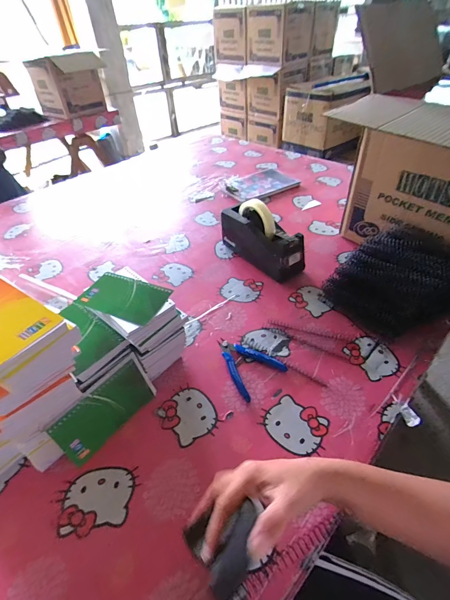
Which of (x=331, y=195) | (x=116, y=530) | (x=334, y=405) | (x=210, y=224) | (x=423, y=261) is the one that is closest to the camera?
(x=116, y=530)

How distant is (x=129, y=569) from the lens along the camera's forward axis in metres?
0.330

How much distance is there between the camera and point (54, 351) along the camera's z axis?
0.326m

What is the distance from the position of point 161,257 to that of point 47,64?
5.193 feet

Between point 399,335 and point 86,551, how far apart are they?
0.525 m

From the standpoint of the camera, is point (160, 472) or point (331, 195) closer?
point (160, 472)

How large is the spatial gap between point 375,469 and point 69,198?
1.110 meters

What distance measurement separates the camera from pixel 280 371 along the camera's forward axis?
49.3cm

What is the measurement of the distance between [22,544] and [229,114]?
2.609m

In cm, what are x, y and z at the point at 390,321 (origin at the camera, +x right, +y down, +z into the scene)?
(27.9, 3.6, 52.9)

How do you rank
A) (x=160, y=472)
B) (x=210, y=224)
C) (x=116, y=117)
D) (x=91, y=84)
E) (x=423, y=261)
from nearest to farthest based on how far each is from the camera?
(x=160, y=472), (x=423, y=261), (x=210, y=224), (x=91, y=84), (x=116, y=117)

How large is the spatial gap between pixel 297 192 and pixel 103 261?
1.946 ft

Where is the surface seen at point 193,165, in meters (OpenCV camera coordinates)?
(-0.117, -0.505, 1.177)

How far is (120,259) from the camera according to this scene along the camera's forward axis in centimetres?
73.9

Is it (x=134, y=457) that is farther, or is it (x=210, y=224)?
(x=210, y=224)

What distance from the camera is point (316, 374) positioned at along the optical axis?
48.8 centimetres

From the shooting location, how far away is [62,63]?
63.40 inches

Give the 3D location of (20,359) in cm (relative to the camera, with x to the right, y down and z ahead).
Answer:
(-19.3, 5.6, 29.6)

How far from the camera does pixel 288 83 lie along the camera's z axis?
1929mm

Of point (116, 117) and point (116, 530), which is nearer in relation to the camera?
point (116, 530)

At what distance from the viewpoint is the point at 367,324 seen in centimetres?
54.6

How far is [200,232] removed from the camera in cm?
81.6

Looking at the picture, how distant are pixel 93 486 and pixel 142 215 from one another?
0.721 m
